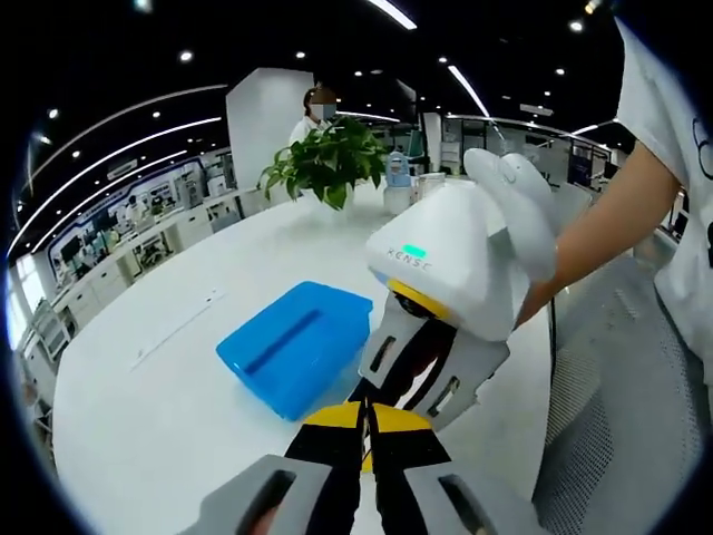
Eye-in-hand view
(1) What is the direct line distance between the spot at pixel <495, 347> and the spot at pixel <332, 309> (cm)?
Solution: It's about 24.8cm.
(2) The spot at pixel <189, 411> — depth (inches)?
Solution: Around 8.0in.
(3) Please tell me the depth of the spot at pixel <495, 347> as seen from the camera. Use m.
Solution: Approximately 0.110m.
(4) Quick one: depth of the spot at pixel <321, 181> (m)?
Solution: About 0.585m from the camera.
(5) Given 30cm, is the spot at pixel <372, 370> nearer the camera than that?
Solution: yep
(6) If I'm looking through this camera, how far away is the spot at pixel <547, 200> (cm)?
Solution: Somewhere near 6.3cm.
